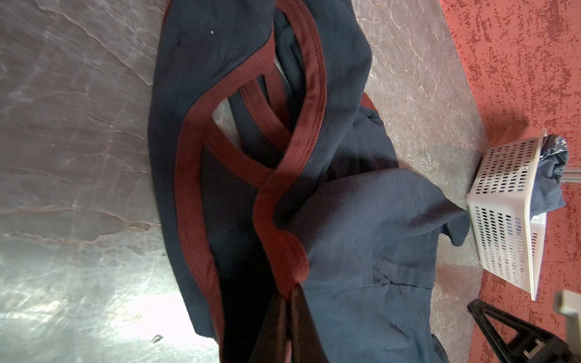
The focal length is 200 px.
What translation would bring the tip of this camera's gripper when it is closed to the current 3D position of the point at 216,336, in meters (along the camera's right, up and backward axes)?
(-0.052, -0.055, -0.054)

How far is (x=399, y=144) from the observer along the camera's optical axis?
30.9 centimetres

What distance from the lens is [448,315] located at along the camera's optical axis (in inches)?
18.57

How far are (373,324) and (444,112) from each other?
1.276ft

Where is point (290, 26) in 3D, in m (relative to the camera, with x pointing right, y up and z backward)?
(0.001, 0.108, -0.154)

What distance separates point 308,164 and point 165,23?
12.3 centimetres

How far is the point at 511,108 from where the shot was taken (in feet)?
1.693

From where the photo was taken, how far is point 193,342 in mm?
148

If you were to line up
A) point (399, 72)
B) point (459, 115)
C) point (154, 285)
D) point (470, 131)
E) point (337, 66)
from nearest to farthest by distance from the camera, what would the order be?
point (154, 285) → point (337, 66) → point (399, 72) → point (459, 115) → point (470, 131)

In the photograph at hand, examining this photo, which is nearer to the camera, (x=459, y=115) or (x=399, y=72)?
(x=399, y=72)

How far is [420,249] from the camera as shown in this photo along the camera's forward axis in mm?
305

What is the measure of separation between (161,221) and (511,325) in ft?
1.579

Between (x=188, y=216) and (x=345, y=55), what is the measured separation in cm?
15.6

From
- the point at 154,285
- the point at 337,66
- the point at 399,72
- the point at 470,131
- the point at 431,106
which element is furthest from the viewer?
the point at 470,131

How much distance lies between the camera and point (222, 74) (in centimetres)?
13.2

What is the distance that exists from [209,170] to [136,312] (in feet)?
0.312

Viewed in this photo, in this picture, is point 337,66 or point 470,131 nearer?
point 337,66

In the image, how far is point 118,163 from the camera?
12.0cm

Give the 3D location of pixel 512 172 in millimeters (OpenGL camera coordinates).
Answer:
(502, 16, -456)

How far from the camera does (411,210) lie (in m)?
0.294

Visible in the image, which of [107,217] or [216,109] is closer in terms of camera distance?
[107,217]

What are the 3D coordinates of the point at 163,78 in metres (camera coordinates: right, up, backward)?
(-0.077, 0.058, -0.124)

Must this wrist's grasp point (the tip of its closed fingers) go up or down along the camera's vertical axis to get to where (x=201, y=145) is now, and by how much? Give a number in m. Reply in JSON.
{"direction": "up", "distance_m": 0.073}

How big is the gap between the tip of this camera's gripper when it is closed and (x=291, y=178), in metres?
0.074

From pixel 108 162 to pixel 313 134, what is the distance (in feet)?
0.420

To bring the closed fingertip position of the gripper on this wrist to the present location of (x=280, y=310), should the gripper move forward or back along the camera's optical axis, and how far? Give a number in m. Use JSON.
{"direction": "back", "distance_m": 0.017}

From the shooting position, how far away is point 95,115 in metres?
0.114
